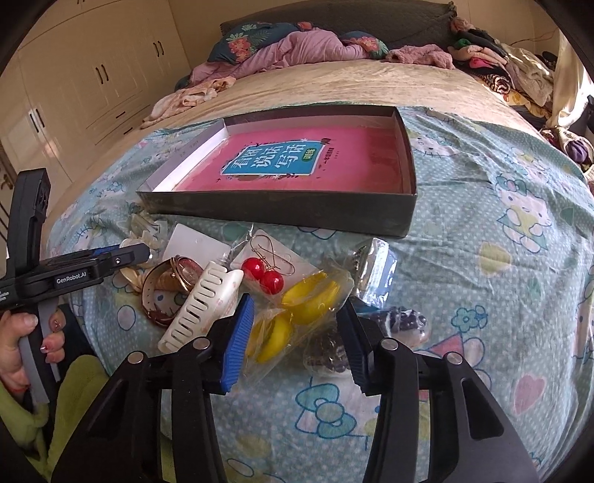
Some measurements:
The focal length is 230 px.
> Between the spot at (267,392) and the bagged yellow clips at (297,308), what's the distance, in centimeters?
5.9 cm.
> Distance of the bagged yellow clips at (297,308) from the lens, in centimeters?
12.3 cm.
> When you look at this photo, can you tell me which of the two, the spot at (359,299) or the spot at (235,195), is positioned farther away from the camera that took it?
The spot at (235,195).
